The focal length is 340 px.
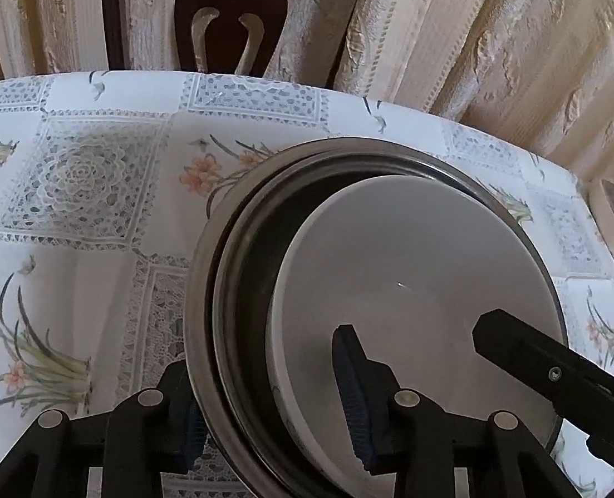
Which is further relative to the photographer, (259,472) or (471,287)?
(471,287)

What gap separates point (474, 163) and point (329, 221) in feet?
0.695

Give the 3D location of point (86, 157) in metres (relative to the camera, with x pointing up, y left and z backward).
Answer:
(0.054, 0.129, -0.167)

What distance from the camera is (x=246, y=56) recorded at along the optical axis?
1.483 ft

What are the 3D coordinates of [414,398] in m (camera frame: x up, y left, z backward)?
(-0.038, -0.028, -0.078)

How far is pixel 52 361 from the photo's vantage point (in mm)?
109

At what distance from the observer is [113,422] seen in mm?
63

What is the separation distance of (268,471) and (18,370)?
116 millimetres

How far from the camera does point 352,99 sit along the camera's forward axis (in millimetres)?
239

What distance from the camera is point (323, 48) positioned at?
48.8cm

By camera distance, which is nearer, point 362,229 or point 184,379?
point 184,379

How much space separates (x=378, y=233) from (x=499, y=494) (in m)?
0.100

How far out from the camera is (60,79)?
179mm

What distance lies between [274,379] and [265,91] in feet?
0.651

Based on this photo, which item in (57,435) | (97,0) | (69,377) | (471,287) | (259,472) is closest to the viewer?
(57,435)

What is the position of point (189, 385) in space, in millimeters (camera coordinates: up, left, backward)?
(-36, 30, -82)

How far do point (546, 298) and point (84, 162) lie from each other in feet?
0.806

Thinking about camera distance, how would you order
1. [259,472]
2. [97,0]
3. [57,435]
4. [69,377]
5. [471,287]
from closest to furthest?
1. [57,435]
2. [259,472]
3. [69,377]
4. [471,287]
5. [97,0]

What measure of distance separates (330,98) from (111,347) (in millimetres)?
212

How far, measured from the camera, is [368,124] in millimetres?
236

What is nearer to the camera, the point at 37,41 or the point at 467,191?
the point at 467,191

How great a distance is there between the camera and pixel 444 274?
0.143 meters

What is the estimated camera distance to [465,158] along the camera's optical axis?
0.261 meters
